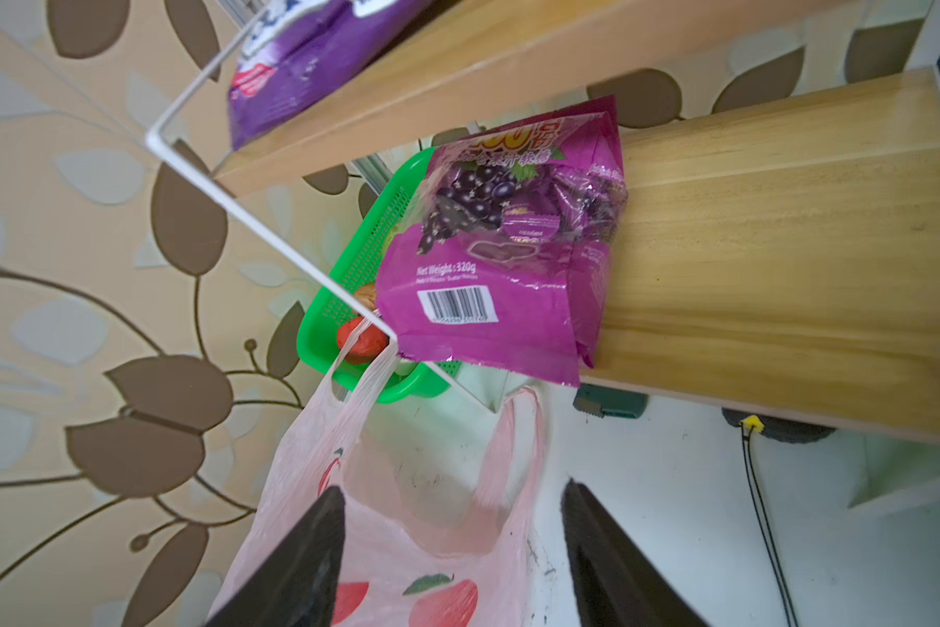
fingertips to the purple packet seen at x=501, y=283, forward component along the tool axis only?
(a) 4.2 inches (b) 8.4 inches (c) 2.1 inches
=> (a)
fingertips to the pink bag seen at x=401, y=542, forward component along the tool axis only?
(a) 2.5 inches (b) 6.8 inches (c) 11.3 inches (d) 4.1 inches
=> (d)
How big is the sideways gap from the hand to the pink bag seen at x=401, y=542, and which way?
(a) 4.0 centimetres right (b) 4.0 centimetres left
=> (b)
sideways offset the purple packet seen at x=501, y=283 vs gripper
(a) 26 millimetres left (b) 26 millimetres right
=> (b)
